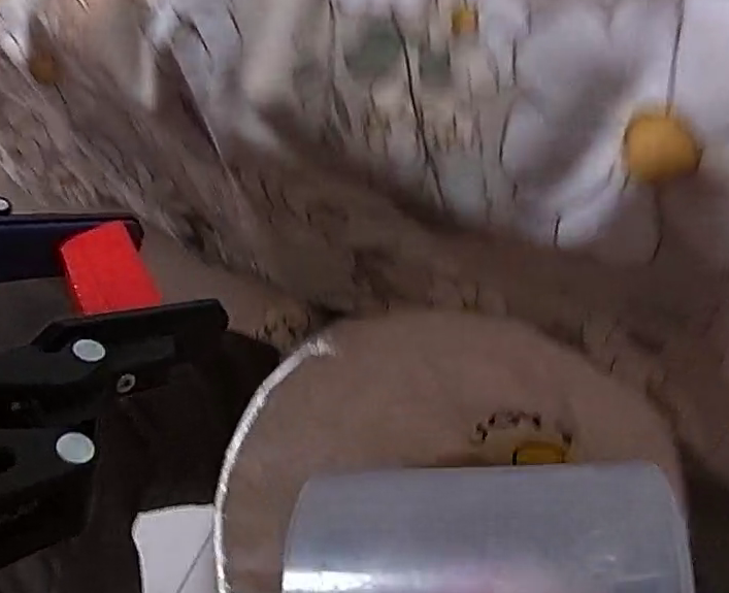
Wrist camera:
estimated depth of the spot at [331, 577]:
81 millimetres
the spot at [427, 395] or the spot at [393, 164] nearer camera:
the spot at [393, 164]
dist the spot at [331, 577] to the spot at [427, 395]:
335 millimetres
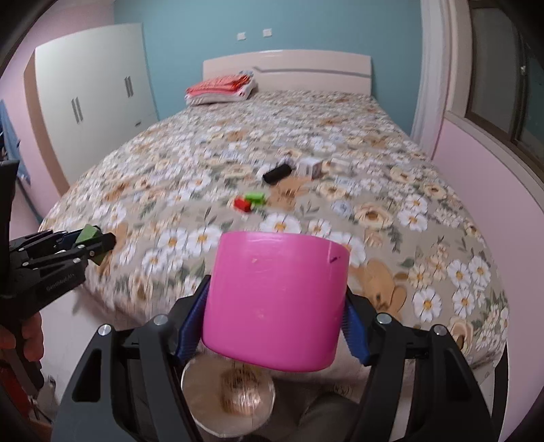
estimated depth of the spot at [387, 67]:
1381 millimetres
the spot at [389, 310] or the spot at [277, 250] nearer camera:
the spot at [277, 250]
dist the spot at [387, 67] to the spot at [384, 75]:
110 millimetres
